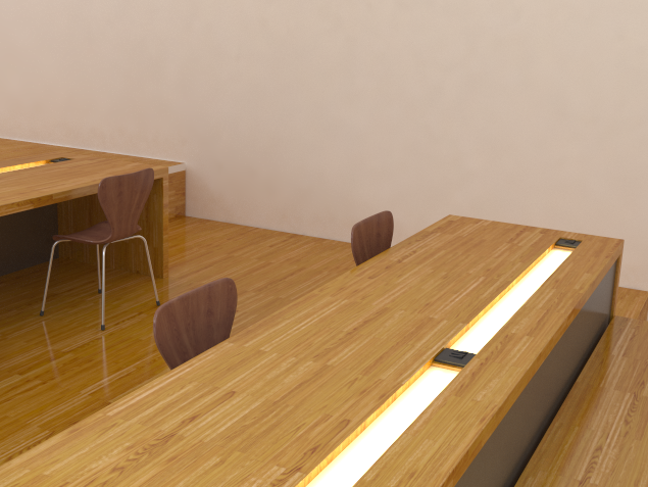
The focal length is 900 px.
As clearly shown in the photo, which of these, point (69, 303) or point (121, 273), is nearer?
point (69, 303)

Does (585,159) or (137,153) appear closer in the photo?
(585,159)

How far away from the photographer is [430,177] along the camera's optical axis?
5.50m

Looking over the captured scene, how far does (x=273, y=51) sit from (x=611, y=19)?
83.3 inches

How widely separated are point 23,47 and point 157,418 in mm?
5430

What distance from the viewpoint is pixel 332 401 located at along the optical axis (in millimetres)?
2061

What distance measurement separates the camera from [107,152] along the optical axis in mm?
6565

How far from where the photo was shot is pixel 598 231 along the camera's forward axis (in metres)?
5.11

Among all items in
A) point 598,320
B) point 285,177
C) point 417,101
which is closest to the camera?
point 598,320

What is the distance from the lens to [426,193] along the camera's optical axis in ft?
18.2

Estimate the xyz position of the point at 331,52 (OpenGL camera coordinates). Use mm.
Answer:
(45, 1189, -5625)

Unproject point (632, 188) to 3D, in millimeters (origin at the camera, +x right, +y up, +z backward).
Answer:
(1718, 307, -4973)

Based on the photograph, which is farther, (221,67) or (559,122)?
(221,67)

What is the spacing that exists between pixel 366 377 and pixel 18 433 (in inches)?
60.4

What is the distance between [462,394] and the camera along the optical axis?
2.12 metres

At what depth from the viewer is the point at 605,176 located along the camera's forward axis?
198 inches

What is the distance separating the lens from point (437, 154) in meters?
5.45

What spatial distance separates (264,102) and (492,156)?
156cm

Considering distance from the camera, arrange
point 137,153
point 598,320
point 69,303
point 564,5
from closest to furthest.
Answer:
point 598,320
point 69,303
point 564,5
point 137,153

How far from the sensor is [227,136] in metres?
6.10

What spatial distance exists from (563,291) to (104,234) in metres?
2.31

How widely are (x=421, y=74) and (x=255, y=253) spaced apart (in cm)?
147

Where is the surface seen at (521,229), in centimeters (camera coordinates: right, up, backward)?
(83, 6, -377)
